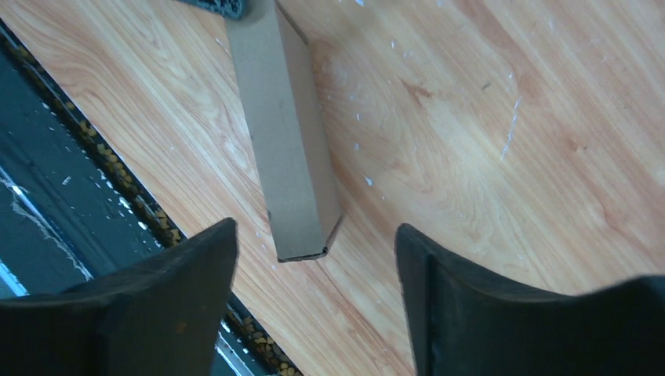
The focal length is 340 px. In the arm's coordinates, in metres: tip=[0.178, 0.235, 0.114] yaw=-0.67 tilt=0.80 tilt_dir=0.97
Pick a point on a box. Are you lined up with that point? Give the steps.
Box: pixel (267, 38)
Where the gripper would land if lowered straight down: (319, 220)
Error right in the picture ≈ -0.023 m
Error up in the picture ≈ 0.085 m
Picture right, in the arm's axes = (cos(yaw), sin(yaw)) = (cos(-0.67), sin(-0.67)) = (0.784, -0.621)
Picture up, in the arm's axes = (-sin(yaw), cos(yaw)) = (0.621, 0.784)
Move = error right * picture right + error up * picture up = -0.023 * (0.784, -0.621) + 0.085 * (0.621, 0.784) = (0.035, 0.081) m
New position = tip + move = (0.178, 0.235) + (0.035, 0.081) = (0.213, 0.316) m
Length of the move = sqrt(0.035^2 + 0.081^2) = 0.088 m
Lined up (within 0.02 m)? 0.088 >= 0.02, so no
